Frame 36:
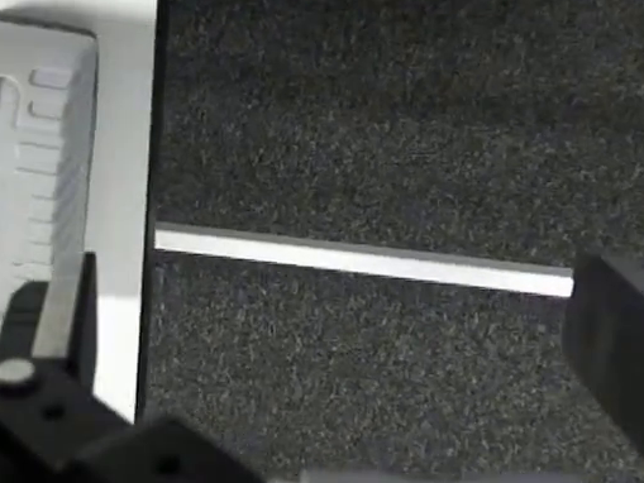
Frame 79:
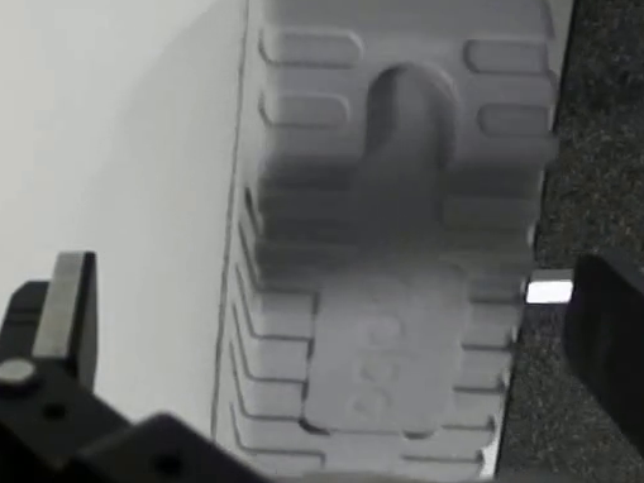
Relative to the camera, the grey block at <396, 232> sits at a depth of 17 centimeters.
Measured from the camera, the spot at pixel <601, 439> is 127 centimeters away.
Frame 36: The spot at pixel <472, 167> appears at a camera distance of 119 centimeters.
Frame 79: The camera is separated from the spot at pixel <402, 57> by 16 centimeters.
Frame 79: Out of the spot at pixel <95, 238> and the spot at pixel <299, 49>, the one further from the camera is the spot at pixel <95, 238>.
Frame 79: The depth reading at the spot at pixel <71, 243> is 22 centimeters.
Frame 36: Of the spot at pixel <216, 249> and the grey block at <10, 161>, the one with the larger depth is the spot at pixel <216, 249>.
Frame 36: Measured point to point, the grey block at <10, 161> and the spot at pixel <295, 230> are 92 centimeters apart.
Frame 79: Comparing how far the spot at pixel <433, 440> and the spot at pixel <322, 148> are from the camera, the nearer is the spot at pixel <322, 148>.
